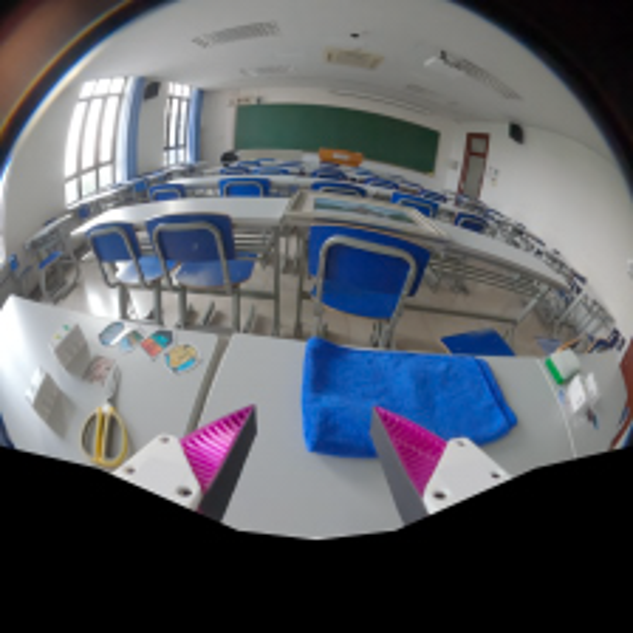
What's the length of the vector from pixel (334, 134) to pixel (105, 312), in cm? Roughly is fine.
639 cm
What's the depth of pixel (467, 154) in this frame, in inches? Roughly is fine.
184 in
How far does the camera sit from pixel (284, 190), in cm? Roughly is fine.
174 cm
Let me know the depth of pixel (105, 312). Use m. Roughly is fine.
1.45 m
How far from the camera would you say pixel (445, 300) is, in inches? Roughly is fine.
81 in
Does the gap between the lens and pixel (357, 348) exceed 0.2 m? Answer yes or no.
Yes
